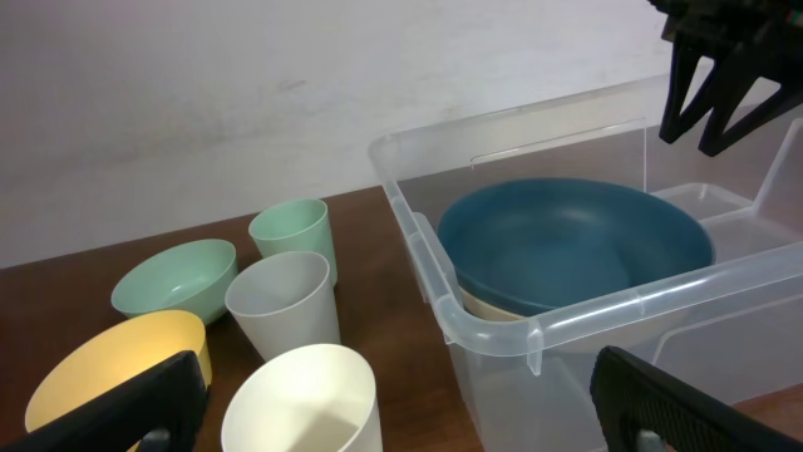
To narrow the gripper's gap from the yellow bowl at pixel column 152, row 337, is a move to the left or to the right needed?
left
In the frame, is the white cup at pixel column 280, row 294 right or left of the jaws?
left
